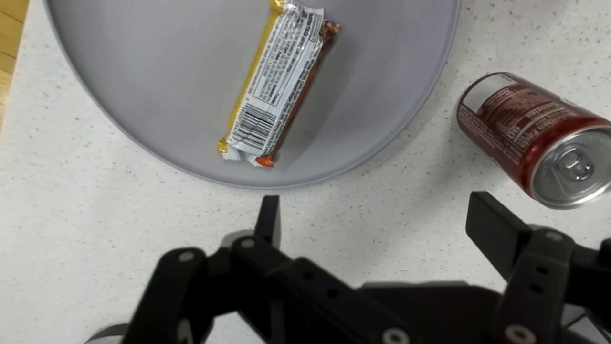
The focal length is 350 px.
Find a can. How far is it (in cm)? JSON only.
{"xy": [529, 129], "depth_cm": 20.2}
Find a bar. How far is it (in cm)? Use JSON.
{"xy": [277, 86], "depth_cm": 23.6}
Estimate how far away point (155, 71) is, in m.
0.255
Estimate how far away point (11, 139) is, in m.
0.280
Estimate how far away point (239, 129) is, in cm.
25.4
